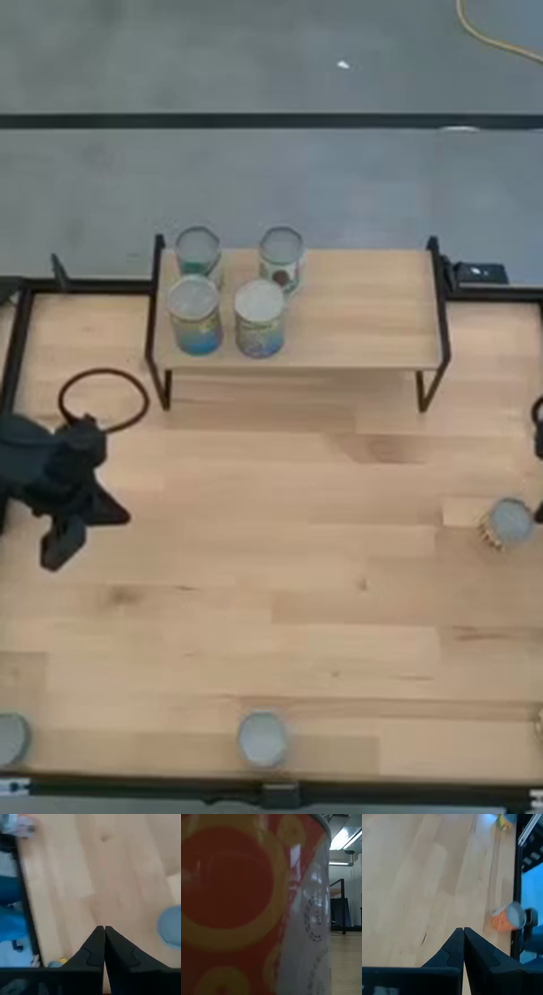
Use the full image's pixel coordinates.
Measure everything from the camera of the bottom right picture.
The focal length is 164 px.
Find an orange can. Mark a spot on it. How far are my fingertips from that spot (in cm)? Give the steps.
Where the fingertips would meet: at (461, 934), depth ≈ 11.0 cm
Orange can: at (508, 916), depth ≈ 38.5 cm
Ahead = object depth - fingertip depth = 38.5 - 11.0 = 27.5 cm
Right of the fingertips ≈ 13.7 cm
Down from the fingertips ≈ 0.6 cm
Distance = sqrt(ahead^2 + right^2 + down^2) = sqrt(27.5^2 + 13.7^2 + 0.6^2) = 30.7 cm
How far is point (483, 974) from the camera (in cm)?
6.3
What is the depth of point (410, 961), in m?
0.31
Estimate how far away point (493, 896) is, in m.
0.46
